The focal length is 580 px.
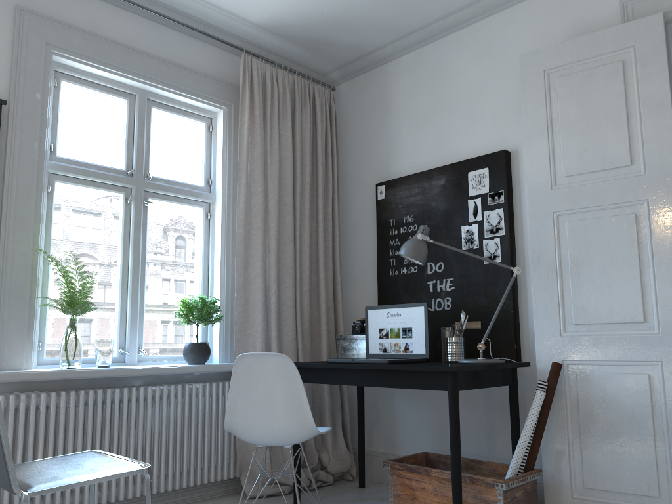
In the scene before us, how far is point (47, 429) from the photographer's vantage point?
268 centimetres

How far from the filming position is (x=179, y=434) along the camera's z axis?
310 centimetres

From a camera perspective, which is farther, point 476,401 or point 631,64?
point 476,401

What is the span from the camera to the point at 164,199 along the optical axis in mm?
3460

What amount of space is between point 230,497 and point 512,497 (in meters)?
1.62

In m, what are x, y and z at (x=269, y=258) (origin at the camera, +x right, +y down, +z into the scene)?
(-0.40, -0.02, 3.52)

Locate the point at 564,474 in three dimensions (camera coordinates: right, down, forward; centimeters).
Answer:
(106, 98, 270)

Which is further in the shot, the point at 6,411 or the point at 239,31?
the point at 239,31

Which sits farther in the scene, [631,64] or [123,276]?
[123,276]

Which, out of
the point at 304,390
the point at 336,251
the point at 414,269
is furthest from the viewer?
the point at 336,251

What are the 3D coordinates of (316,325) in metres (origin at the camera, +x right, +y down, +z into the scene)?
(-0.13, 0.41, 3.76)

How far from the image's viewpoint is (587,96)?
2.82 m

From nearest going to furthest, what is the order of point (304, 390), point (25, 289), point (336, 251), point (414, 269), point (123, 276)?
point (304, 390) < point (25, 289) < point (123, 276) < point (414, 269) < point (336, 251)

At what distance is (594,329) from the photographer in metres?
2.70

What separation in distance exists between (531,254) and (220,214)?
1.86m

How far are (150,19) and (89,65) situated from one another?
20.6 inches

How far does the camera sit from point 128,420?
9.69 ft

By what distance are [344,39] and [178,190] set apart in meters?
1.45

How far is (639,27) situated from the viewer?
2711mm

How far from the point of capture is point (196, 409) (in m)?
3.23

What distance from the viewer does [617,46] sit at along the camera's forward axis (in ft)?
9.06

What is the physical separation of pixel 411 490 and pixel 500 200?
158 cm

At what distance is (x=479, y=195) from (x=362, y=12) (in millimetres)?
1308
